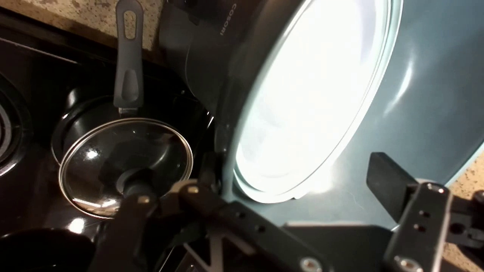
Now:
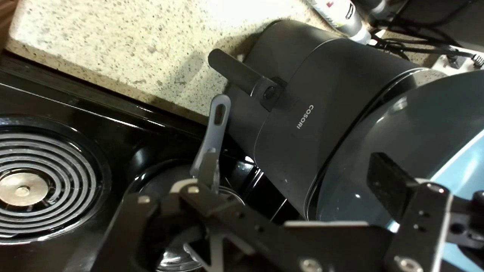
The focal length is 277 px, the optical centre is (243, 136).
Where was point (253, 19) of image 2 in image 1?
out of view
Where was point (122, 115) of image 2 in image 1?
[26, 38]
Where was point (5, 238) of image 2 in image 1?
out of view
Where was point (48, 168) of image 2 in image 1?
out of view
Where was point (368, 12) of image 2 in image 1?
out of view
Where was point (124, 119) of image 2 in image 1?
[28, 43]
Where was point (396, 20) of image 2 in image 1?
out of view
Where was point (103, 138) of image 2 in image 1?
[6, 67]
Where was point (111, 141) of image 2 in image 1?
[18, 70]
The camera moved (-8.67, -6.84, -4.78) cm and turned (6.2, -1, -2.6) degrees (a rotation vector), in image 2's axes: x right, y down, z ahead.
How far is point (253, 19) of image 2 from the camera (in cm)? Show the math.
In image 1: out of view, so can't triangulate
Depth by eye ~ 49.7 cm
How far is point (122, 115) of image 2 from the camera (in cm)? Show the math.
In image 1: (26, 38)
Lens distortion: small
Corrected for the turn = (26, 38) rotated by (-6.2, 1, 2.6) degrees = (44, 63)
Disparity in x = 44 - 122 = -78 px
Pixels from centre = 44 - 243 = -199 px
Depth = (focal length * move right - pixels from centre * move ahead) / disparity = (277 * (-8.67) - (-199) * (-4.78)) / (-78) = (-2401.59 - 951.22) / (-78) = -3352.81 / (-78) = 43.0 cm
